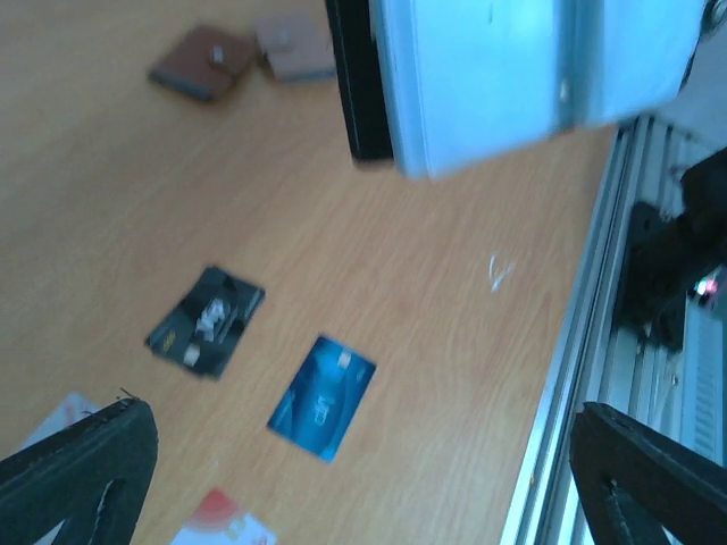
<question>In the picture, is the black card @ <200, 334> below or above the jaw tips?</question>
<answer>Above</answer>
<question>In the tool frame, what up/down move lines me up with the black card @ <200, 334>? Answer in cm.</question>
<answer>12.1 centimeters down</answer>
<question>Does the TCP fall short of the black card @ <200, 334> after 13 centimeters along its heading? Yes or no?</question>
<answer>Yes</answer>
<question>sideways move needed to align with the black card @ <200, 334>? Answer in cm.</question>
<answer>12.6 centimeters to the left</answer>
